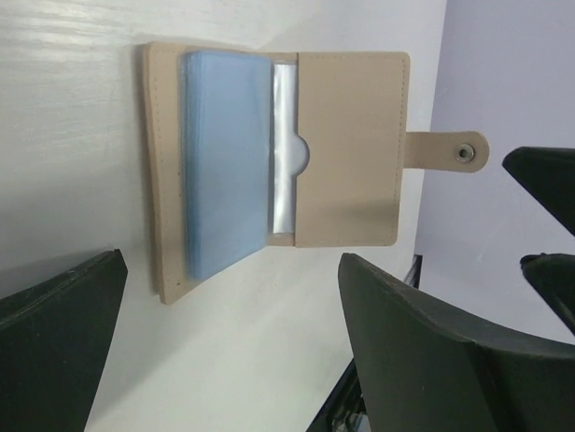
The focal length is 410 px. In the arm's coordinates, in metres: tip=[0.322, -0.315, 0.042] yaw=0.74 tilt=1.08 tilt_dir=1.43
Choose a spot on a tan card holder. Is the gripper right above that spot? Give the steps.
Tan card holder: pixel (362, 146)
Spot straight below the gripper: (163, 242)
Error right in the picture ~ 0.101 m
Error up in the picture ~ 0.032 m
Picture right, in the arm's axes = (cos(yaw), sin(yaw)) = (cos(0.74), sin(0.74)) = (0.738, 0.674)
Picture up, in the arm's axes = (-sin(yaw), cos(yaw)) = (-0.674, 0.738)
Move = error right * picture right + error up * picture up = 0.101 * (0.738, 0.674) + 0.032 * (-0.674, 0.738) = (0.053, 0.092) m
Target = tip + move = (0.322, -0.315) + (0.053, 0.092) = (0.375, -0.223) m
Distance to move = sqrt(0.053**2 + 0.092**2) = 0.106 m
Lined up (within 0.02 m)? 0.106 >= 0.02, so no
